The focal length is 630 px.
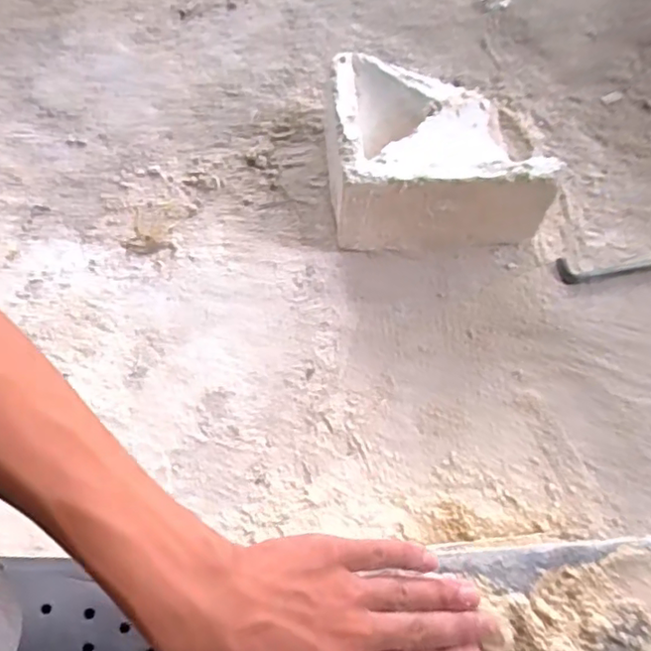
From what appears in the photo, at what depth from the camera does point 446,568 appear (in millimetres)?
378

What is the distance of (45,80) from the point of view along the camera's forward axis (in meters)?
0.70

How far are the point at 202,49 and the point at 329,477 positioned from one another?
0.53m

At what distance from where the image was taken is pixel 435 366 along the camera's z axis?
0.57 meters

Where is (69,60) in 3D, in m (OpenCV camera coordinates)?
(-0.294, -0.305, 0.720)

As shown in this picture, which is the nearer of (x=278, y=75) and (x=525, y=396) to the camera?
(x=525, y=396)

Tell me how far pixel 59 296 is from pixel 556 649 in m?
0.49

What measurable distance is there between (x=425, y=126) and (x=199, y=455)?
361 millimetres

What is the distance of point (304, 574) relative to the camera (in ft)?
1.06

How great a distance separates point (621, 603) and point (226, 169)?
20.58 inches

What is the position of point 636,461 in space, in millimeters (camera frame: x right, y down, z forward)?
(273, 120, 549)

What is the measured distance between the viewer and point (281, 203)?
647mm

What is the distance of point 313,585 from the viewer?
322 millimetres

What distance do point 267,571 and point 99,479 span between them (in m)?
0.10

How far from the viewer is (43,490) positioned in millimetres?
274

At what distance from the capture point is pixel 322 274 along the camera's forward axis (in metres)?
0.61

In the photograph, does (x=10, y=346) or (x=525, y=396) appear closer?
(x=10, y=346)

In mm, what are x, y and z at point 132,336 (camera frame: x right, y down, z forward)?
(-173, 10, 562)

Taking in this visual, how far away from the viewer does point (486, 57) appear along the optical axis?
0.76 m

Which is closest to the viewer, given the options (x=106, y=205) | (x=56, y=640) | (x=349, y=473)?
(x=56, y=640)

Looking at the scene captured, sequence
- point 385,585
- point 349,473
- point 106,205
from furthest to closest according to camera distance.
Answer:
1. point 106,205
2. point 349,473
3. point 385,585

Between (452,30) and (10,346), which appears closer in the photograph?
(10,346)

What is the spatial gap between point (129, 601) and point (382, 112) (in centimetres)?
48.6
